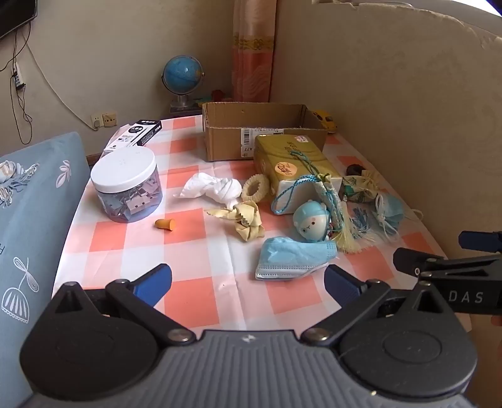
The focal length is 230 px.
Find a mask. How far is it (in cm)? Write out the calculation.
Pixel: (285, 258)
Opposite edges: (259, 258), (333, 258)
Apparent size = 333 - 259 = 74 px
Physical size ~ 8.0 cm
Distance = focal length * physical size / apparent size = 230 * 8.0 / 74 = 24.9 cm
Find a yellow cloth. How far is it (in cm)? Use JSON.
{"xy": [244, 213], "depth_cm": 27.0}
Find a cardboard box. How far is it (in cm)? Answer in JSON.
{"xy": [227, 138], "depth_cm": 38.4}
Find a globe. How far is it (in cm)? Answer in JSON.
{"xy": [184, 74], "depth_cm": 98.1}
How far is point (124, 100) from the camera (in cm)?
113.6
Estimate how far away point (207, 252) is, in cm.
27.5
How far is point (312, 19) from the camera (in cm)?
52.6
